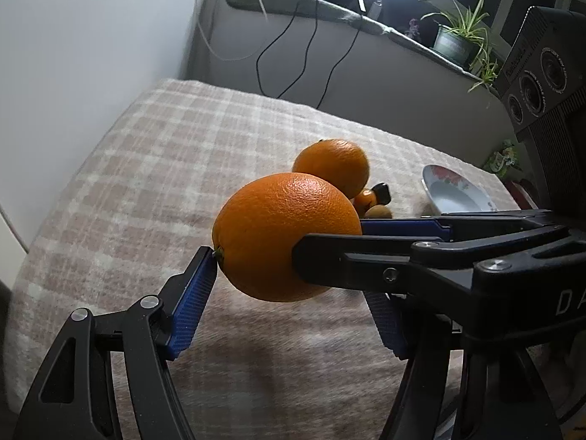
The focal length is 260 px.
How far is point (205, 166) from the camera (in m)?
0.245
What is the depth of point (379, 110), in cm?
73.3
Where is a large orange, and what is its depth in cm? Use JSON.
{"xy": [257, 228], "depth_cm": 10.0}
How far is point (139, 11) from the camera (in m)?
0.237
